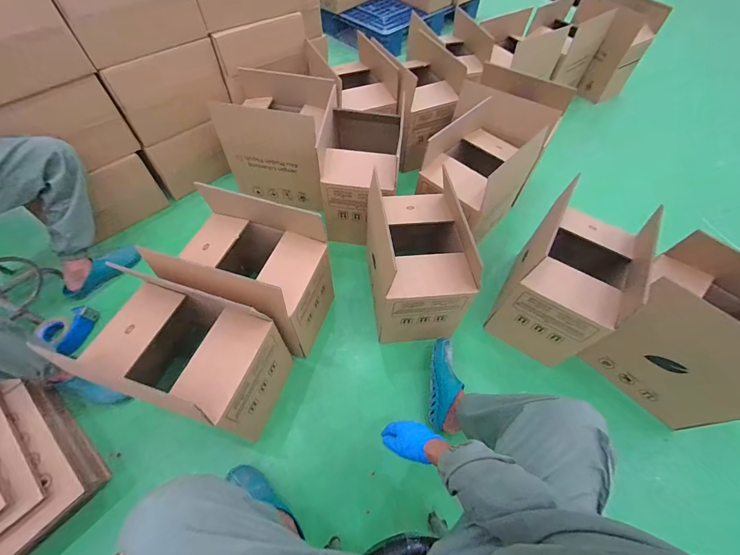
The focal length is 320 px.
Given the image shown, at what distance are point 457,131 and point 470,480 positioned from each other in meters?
1.176

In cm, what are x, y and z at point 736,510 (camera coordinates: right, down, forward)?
(101.3, 64.3, 89.4)

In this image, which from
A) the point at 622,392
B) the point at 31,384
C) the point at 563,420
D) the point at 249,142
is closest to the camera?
the point at 563,420

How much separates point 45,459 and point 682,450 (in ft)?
5.511

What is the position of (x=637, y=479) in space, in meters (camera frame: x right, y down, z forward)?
(0.838, 0.632, 1.012)

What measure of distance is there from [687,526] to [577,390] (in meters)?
0.463

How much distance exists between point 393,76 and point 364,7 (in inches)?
54.28

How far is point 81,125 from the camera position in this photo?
1038 mm

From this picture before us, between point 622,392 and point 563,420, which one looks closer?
point 563,420

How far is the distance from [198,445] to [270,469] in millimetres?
195

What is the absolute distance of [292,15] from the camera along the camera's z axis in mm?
1236

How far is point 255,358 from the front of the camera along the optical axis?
0.758m

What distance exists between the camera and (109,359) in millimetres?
709

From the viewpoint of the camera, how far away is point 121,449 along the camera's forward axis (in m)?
0.890

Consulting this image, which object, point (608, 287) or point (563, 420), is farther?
point (608, 287)

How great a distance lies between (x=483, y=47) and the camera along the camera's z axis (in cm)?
143.9

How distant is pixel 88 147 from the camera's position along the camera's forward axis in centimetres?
108.5

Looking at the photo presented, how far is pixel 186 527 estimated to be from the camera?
419mm

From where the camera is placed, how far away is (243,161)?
4.042 ft

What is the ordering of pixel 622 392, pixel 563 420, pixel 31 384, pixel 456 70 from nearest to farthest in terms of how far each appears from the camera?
pixel 563 420
pixel 31 384
pixel 622 392
pixel 456 70

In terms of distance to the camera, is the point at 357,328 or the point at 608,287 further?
the point at 357,328

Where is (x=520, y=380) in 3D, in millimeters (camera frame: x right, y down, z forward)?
(518, 352, 1111)

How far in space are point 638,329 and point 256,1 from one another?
1.606 metres
